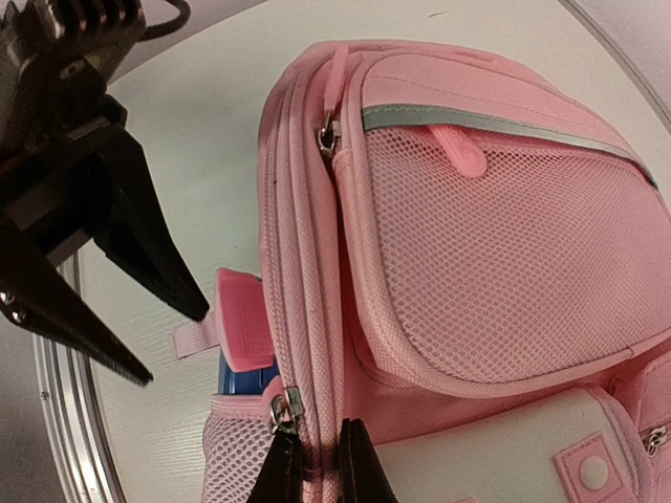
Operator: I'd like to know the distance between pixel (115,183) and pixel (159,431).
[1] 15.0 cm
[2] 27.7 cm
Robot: [2] 27.7 cm
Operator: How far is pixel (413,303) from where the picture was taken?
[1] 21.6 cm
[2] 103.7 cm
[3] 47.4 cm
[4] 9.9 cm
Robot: [4] 9.9 cm
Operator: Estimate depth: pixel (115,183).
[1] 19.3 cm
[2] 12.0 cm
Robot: [2] 12.0 cm
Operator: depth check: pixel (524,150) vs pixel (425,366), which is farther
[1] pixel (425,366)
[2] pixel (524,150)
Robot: [2] pixel (524,150)
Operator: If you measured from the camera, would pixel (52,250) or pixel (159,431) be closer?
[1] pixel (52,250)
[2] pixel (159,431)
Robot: [1] pixel (52,250)
